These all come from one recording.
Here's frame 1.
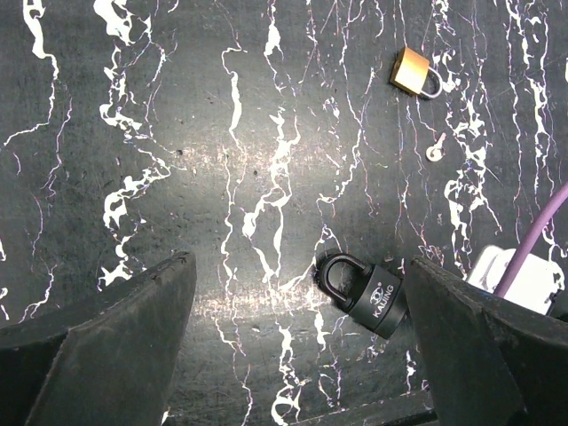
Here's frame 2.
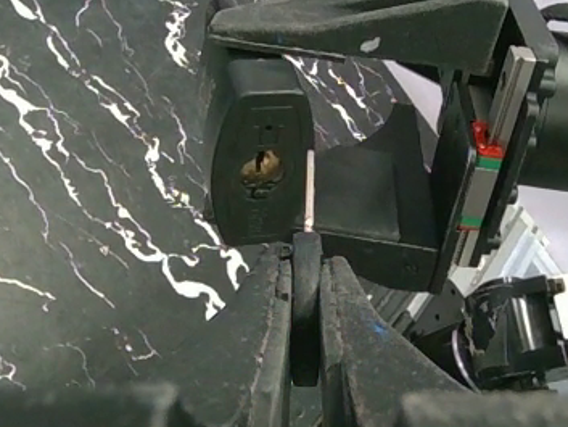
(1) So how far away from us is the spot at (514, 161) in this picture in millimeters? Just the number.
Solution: 207
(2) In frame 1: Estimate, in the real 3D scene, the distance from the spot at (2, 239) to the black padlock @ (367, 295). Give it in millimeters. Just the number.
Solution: 286
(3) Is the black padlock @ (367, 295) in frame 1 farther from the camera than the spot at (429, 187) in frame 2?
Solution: yes
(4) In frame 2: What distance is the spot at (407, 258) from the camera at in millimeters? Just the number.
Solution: 234
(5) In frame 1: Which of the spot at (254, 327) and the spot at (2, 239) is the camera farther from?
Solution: spot at (254, 327)
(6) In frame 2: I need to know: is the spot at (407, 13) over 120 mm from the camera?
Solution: yes
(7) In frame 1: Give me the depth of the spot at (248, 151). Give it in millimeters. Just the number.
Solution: 331
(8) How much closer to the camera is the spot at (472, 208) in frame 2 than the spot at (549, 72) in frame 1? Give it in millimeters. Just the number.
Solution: 213
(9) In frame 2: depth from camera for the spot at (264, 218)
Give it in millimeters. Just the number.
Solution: 212
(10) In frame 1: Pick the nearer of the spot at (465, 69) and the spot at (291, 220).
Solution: spot at (291, 220)
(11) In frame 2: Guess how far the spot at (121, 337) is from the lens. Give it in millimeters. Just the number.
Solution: 450
